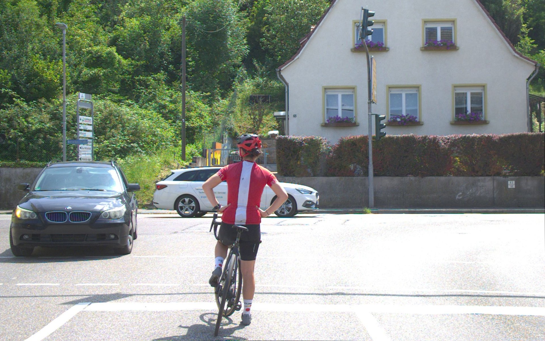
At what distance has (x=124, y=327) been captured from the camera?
8716 millimetres

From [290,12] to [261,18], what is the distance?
4992 millimetres

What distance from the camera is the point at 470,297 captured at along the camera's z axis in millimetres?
10525

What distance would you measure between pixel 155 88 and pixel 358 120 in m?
22.2

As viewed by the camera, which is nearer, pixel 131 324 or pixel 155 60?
pixel 131 324

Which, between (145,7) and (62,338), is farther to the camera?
(145,7)

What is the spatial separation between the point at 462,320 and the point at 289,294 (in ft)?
7.26

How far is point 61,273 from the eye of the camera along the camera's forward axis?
12847 mm

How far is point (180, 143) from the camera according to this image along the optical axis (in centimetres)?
4910

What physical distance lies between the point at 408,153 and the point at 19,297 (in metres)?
23.9

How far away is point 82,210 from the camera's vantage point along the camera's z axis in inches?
581

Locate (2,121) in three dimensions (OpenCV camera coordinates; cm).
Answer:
(-1037, -173, 3764)

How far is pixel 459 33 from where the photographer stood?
143ft

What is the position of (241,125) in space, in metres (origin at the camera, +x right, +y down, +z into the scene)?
(-1.63, -2.32, 54.46)

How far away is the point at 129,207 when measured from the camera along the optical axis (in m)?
15.3

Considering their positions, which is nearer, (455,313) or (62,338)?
(62,338)

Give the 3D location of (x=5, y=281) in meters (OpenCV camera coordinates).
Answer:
(-3.30, 1.41, 12.12)

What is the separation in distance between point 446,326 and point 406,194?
24612 millimetres

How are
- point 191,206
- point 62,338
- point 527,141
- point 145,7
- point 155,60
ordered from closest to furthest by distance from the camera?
1. point 62,338
2. point 191,206
3. point 527,141
4. point 155,60
5. point 145,7

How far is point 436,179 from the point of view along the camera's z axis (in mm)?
33338

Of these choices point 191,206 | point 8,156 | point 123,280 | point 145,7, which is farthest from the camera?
point 145,7

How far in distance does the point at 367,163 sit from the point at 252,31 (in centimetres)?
3571

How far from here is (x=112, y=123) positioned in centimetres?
3872
